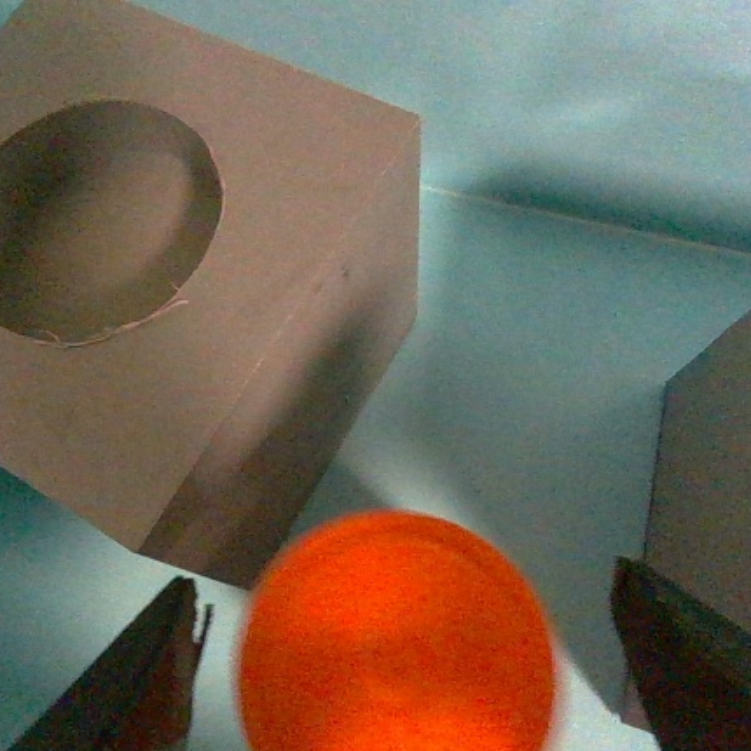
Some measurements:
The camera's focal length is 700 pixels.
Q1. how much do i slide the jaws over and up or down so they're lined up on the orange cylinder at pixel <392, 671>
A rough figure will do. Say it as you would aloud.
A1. Right by zero centimetres, down by one centimetre.

